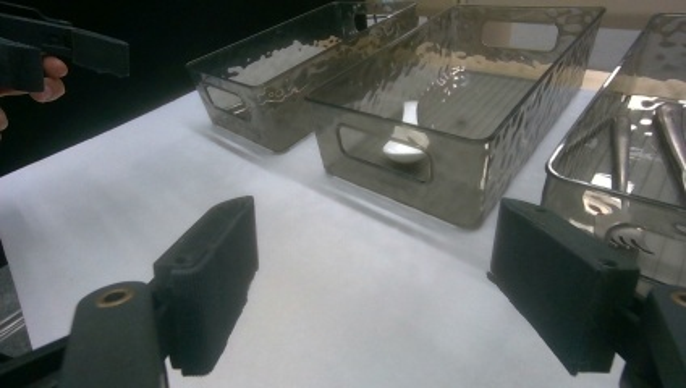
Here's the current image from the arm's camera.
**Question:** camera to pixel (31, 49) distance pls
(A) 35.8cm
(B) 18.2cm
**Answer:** B

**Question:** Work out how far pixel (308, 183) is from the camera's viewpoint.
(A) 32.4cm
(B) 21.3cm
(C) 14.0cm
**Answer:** A

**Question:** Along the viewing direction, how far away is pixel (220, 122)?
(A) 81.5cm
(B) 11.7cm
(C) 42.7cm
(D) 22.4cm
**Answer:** C

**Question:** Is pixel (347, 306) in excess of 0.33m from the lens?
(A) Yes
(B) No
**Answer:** B

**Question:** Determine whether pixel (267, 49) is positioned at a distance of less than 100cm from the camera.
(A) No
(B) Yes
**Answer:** B

